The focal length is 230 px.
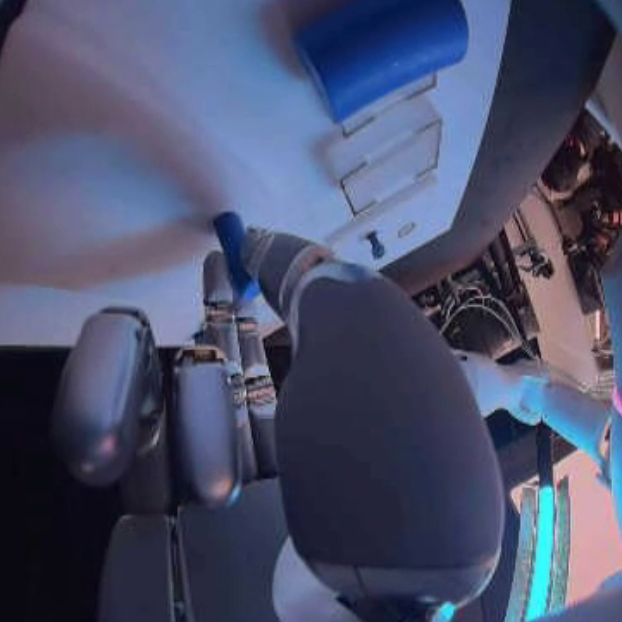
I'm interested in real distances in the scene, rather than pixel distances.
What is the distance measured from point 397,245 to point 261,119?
0.233 m

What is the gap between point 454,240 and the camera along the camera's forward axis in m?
0.378

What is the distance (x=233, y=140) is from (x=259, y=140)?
0.043ft

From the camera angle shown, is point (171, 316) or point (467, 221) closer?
point (171, 316)

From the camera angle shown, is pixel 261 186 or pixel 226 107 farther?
pixel 261 186

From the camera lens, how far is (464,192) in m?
0.238

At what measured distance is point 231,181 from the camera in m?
0.115

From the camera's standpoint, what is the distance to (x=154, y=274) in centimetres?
14.0

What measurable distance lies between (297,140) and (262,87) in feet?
0.111

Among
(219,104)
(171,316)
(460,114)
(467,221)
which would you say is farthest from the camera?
(467,221)

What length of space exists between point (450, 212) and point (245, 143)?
26.9cm

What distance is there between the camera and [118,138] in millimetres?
64

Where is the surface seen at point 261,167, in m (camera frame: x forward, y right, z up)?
(0.117, -0.026, 0.062)

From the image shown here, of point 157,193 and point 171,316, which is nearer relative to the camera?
point 157,193

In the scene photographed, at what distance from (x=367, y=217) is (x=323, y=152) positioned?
8.6 centimetres

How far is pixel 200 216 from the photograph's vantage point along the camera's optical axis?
122mm

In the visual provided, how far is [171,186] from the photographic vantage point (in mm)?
97

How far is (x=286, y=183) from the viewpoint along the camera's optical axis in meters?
0.135

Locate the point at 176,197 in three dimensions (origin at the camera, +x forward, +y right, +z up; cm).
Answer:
(10.3, -6.8, 4.8)

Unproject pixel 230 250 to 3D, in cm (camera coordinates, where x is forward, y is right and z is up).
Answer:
(12.3, -4.4, 2.7)

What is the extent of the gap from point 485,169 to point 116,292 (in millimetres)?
361

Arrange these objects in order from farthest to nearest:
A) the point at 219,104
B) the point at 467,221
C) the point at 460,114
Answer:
the point at 467,221 > the point at 460,114 > the point at 219,104

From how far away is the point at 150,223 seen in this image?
105 mm
